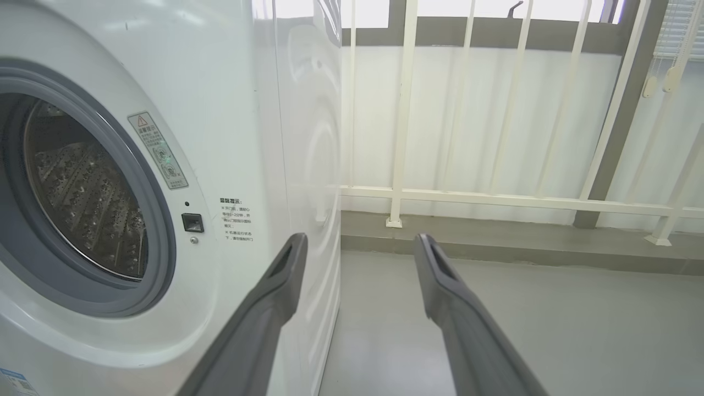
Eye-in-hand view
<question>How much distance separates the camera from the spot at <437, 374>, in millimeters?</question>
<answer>613mm</answer>
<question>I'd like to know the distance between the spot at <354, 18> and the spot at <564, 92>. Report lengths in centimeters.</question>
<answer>82.3cm</answer>
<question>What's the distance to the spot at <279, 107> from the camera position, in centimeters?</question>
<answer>26.3cm</answer>
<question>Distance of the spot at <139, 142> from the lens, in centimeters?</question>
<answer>26.9cm</answer>
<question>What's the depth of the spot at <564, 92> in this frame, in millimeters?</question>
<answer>983mm</answer>
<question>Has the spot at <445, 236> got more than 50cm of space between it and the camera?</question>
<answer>yes</answer>
